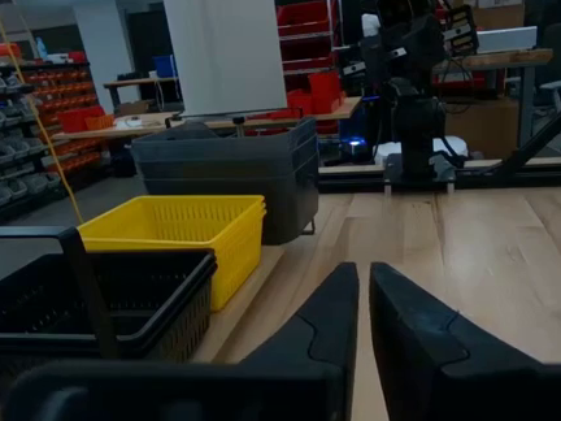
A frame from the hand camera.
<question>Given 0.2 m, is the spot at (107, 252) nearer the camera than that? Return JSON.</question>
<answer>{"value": false}</answer>
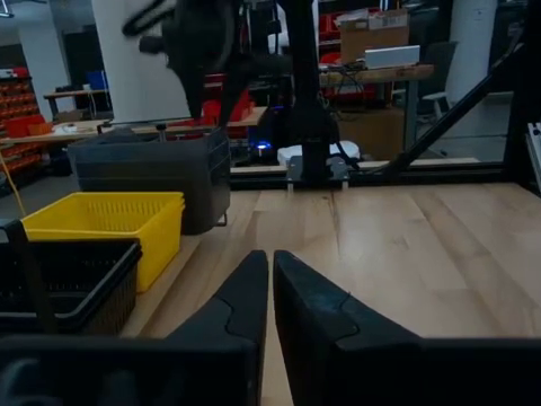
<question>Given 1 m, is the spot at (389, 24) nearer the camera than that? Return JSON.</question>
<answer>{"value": false}</answer>
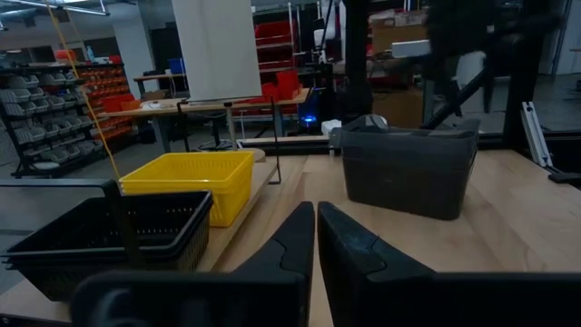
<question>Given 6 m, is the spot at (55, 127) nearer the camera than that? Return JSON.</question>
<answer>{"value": true}</answer>
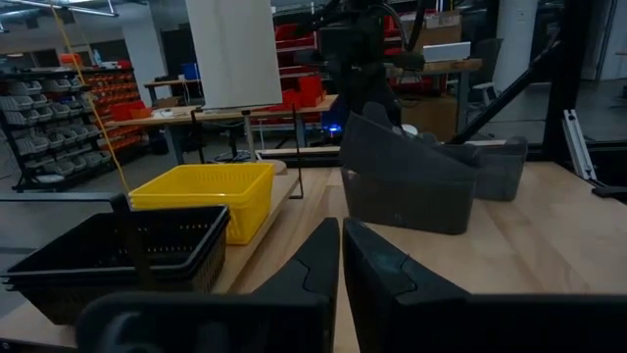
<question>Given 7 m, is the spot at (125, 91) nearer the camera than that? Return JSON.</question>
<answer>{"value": true}</answer>
